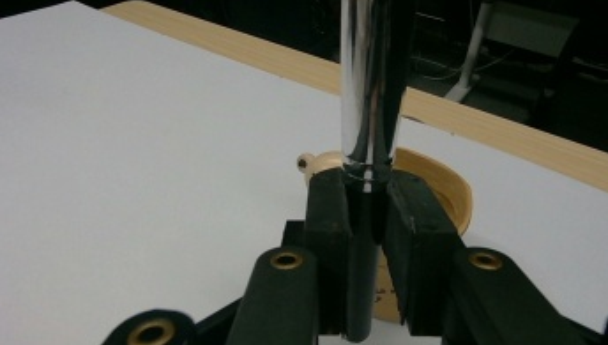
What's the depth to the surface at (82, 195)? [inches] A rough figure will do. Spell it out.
Twelve inches
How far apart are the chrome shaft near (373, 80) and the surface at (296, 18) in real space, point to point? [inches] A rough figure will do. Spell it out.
Sixty-four inches
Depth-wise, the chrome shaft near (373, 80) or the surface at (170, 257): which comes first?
The chrome shaft near (373, 80)
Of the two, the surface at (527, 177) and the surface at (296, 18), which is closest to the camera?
The surface at (527, 177)
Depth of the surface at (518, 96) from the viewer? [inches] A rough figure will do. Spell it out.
Sixty-four inches
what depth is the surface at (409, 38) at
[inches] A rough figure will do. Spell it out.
Three inches
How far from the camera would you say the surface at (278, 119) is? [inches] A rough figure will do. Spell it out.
Fifteen inches
